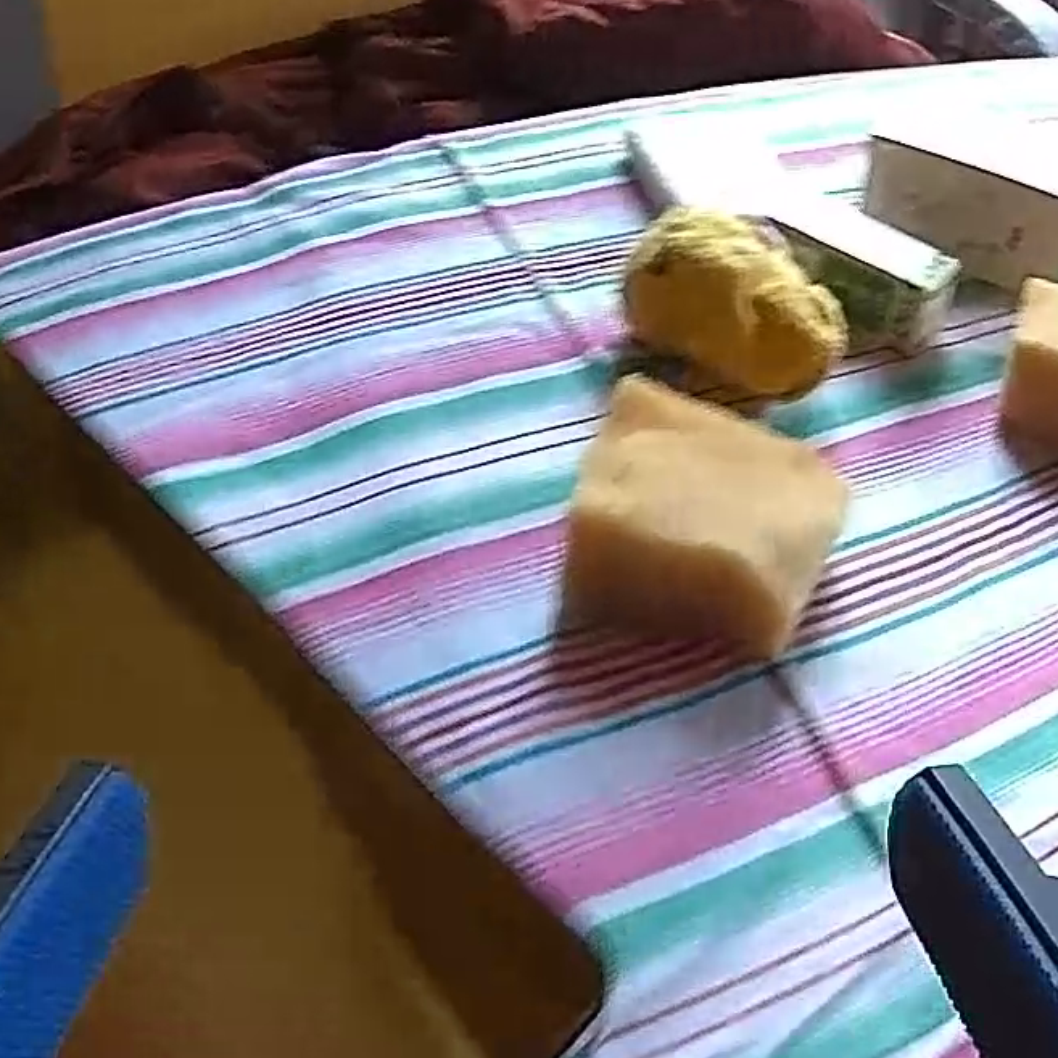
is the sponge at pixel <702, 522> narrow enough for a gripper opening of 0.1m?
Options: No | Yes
Yes
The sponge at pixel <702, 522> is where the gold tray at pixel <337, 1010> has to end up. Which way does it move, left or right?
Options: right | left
right
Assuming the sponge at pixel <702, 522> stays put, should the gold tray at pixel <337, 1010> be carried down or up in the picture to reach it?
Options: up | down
up
